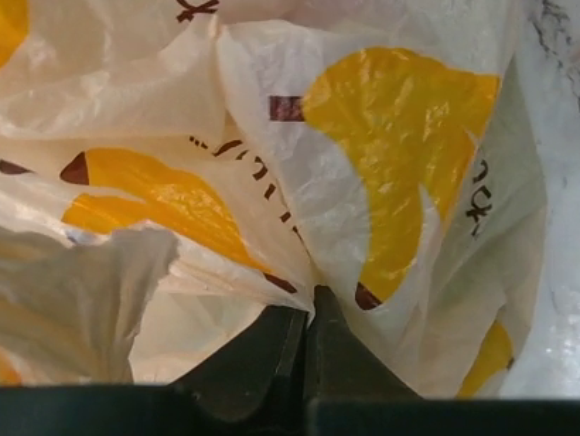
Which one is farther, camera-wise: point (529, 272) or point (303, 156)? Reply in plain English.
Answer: Measured from the camera, the farther of point (529, 272) and point (303, 156) is point (529, 272).
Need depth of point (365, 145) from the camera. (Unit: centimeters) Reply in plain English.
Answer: The camera's distance to point (365, 145) comes out to 12.8 cm.
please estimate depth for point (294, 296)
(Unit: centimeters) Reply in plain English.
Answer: In camera coordinates, point (294, 296) has a depth of 12.8 cm.
